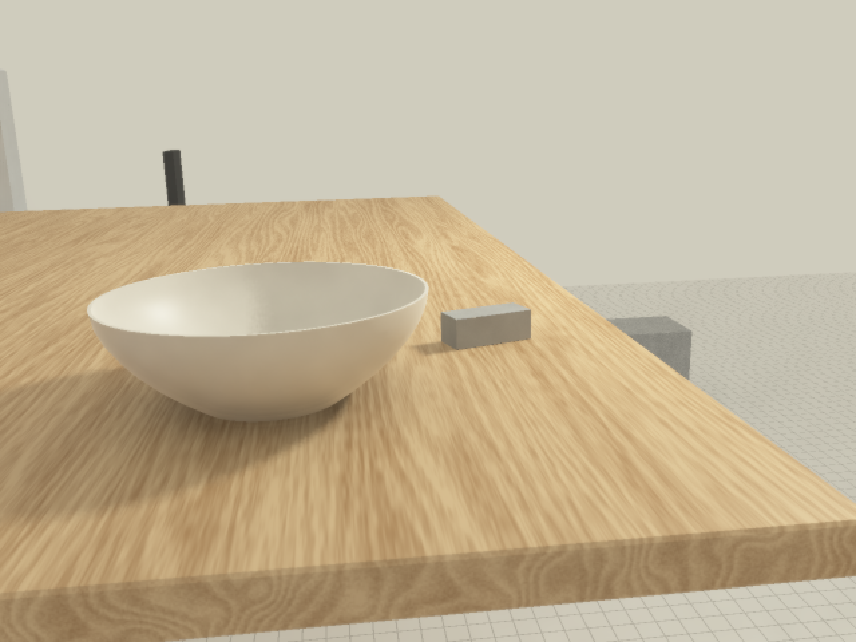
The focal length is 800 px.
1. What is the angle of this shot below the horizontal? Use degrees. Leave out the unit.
15
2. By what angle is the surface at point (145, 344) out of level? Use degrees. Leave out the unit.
79
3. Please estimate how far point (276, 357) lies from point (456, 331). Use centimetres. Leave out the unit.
22.8
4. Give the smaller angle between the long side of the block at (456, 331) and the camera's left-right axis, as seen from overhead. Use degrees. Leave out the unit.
24
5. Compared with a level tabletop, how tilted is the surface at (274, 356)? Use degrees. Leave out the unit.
68
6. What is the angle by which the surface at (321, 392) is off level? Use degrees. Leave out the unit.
43
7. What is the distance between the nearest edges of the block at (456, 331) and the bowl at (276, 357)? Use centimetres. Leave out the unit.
6.4
